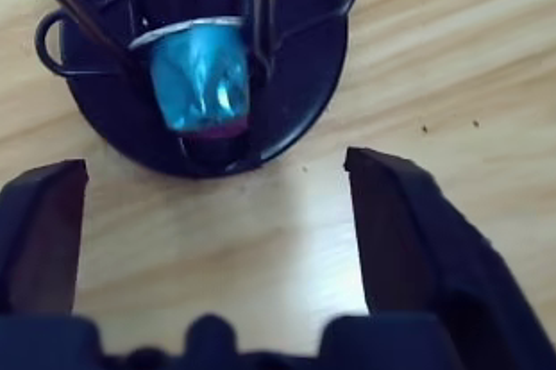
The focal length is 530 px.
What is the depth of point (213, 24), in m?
0.140
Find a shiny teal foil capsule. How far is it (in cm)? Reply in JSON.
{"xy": [199, 58], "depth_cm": 13.9}
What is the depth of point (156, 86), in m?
0.147
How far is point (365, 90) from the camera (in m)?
0.208
